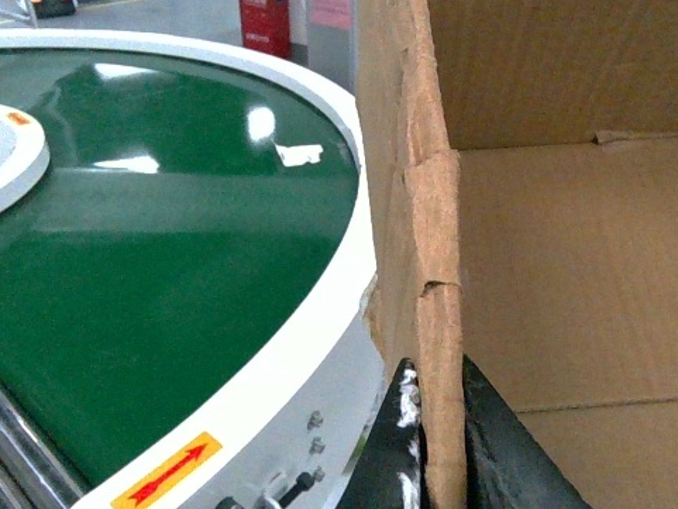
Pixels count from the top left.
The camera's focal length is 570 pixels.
Operator: I'd like the distance from the camera to the spot at pixel (54, 130).
Robot: 1.083 m
Operator: I'd like the distance from the camera to the conveyor at pixel (133, 264).
Robot: 0.744 m
Operator: I'd like the distance from the camera to the spot at pixel (10, 495).
Robot: 0.480 m
Operator: I'd like the distance from the camera to the spot at pixel (324, 233).
Robot: 0.795 m
Operator: I'd like the distance from the camera to the spot at pixel (144, 449).
Robot: 0.502 m
